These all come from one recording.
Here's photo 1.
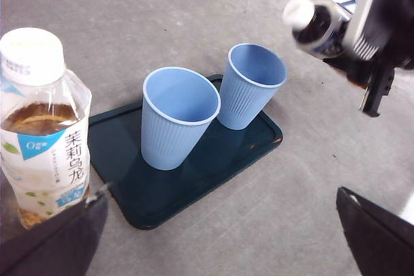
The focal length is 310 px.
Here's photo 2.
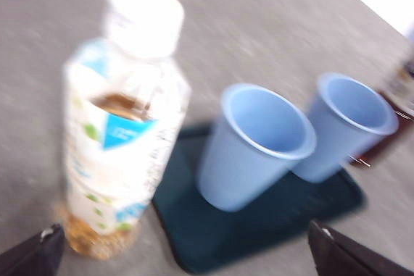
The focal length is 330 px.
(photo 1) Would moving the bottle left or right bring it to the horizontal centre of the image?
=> Left
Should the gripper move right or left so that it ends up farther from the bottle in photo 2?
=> Right
